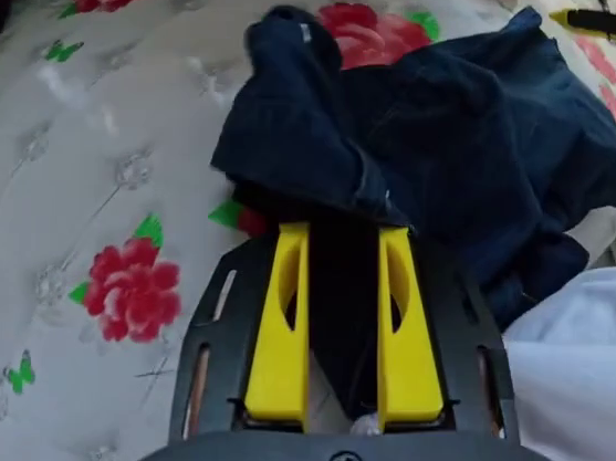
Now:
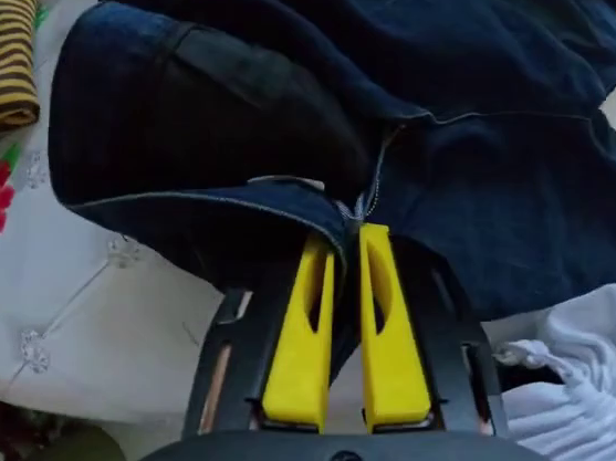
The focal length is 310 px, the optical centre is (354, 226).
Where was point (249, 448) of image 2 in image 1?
on the gripper
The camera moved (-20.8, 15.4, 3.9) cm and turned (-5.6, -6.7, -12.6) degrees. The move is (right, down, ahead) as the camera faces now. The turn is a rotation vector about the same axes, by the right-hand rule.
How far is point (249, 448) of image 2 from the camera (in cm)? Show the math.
Match in image 1: it moves with the camera, so can't triangulate
Depth ≈ 4.8 cm
